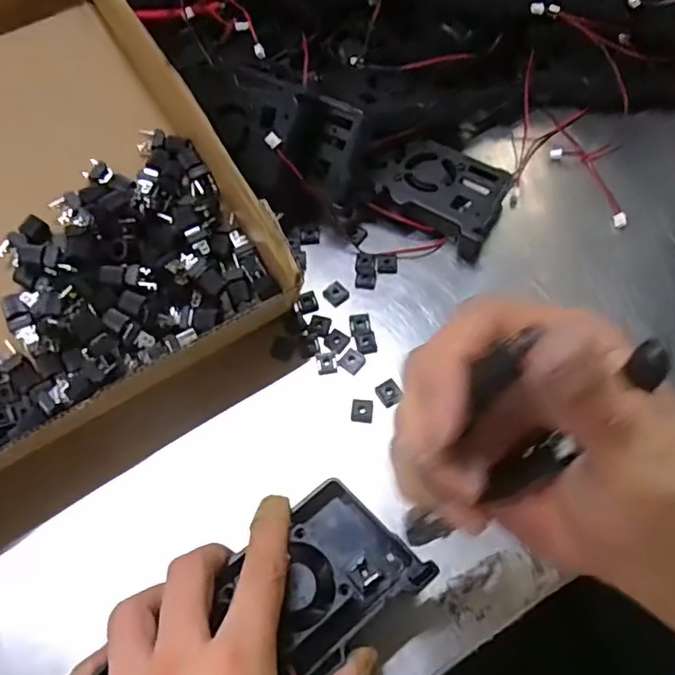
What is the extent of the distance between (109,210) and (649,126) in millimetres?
407

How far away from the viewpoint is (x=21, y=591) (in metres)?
0.310

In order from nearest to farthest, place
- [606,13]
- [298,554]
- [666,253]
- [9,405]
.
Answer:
[298,554] < [9,405] < [666,253] < [606,13]

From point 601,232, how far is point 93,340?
0.333 meters

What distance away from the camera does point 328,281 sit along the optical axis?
393 millimetres

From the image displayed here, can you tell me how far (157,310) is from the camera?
34.3cm

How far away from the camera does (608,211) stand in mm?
413

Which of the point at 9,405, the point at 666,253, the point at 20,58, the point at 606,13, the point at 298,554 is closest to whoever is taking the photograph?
the point at 298,554

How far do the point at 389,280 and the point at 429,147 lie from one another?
108 mm

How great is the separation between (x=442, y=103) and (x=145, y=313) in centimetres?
27.4

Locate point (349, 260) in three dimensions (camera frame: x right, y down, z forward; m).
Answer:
(0.008, -0.052, 0.400)

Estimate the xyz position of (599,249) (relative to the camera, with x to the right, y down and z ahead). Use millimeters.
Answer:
(175, -59, 395)

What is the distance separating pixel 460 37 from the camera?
449 millimetres

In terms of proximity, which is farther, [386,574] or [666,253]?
[666,253]

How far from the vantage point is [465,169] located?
1.345 ft

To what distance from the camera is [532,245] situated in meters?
0.402

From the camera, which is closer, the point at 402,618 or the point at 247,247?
the point at 402,618

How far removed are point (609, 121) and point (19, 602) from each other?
20.51 inches

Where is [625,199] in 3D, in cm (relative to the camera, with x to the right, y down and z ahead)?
(20.3, -9.7, 41.5)

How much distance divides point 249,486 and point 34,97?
0.485 meters

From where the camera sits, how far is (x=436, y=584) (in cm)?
30.4

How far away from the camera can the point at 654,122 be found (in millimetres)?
464

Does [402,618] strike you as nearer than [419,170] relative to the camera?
Yes
